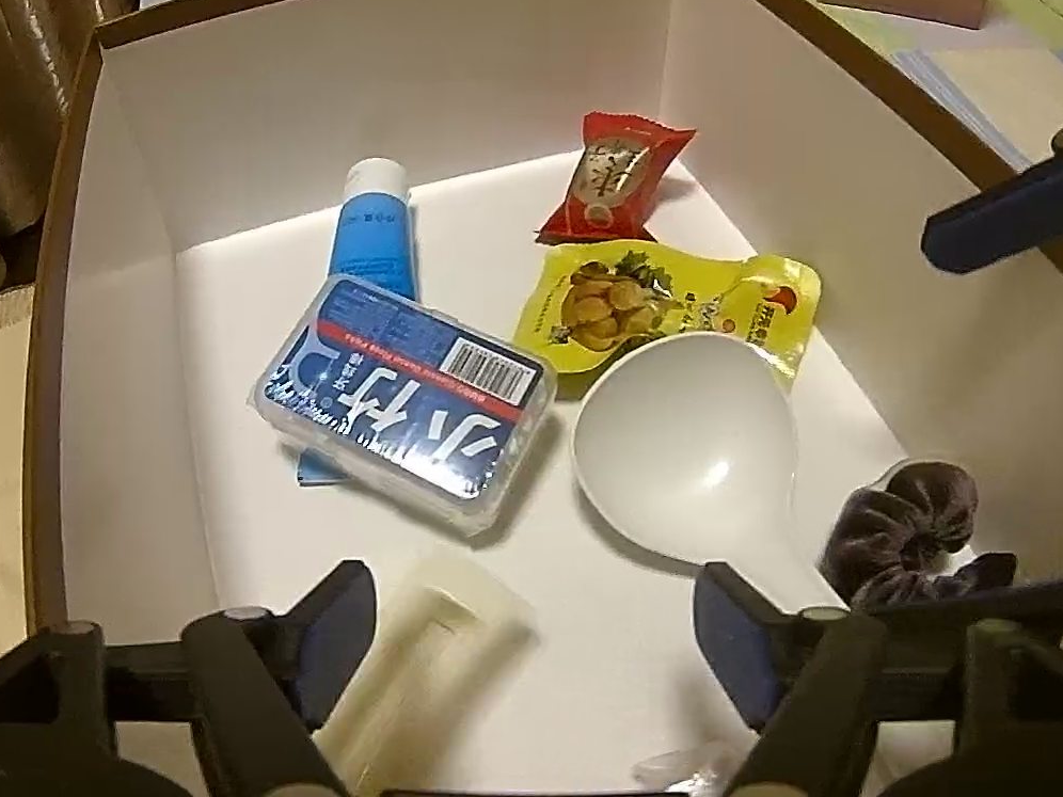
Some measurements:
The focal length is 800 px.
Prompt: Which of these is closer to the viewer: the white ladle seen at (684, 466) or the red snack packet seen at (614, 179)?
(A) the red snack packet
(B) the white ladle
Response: (B) the white ladle

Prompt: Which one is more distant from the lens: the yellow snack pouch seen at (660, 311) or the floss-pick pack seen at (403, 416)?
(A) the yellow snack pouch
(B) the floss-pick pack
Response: (A) the yellow snack pouch

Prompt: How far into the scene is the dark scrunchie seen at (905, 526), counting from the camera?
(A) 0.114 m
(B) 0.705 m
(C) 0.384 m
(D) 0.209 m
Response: (D) 0.209 m

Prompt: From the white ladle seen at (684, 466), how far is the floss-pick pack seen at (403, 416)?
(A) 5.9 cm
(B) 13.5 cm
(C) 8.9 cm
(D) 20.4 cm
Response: (C) 8.9 cm

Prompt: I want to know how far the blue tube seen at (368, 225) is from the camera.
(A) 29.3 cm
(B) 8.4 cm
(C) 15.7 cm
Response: (A) 29.3 cm

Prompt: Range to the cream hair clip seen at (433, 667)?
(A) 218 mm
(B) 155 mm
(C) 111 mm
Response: (A) 218 mm

